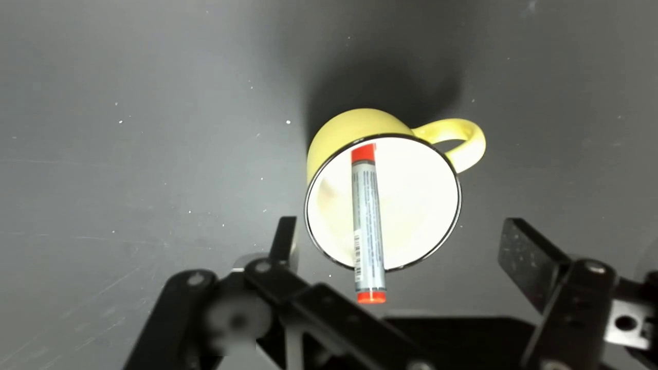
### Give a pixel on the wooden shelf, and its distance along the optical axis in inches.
Not in this picture.

